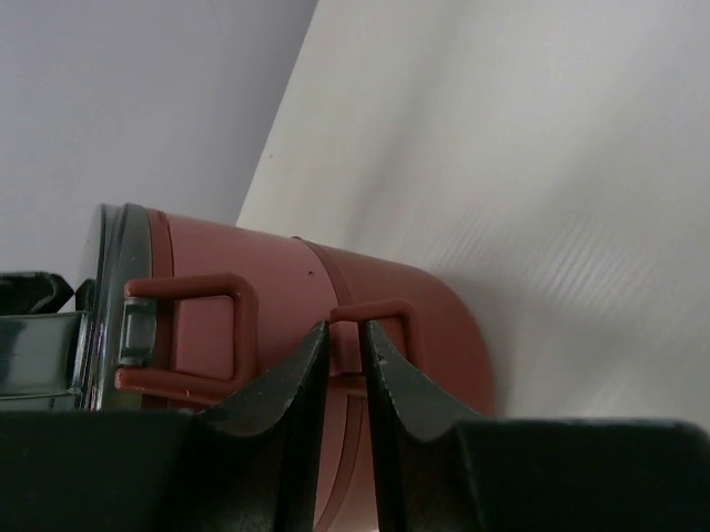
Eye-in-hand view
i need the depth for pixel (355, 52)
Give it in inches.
15.2 in.
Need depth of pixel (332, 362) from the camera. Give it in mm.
141 mm.
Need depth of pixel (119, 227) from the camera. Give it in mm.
146 mm.
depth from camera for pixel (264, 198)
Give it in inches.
20.1 in.
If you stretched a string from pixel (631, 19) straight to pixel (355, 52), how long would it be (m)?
0.247 m.
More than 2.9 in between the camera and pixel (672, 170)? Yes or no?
Yes.
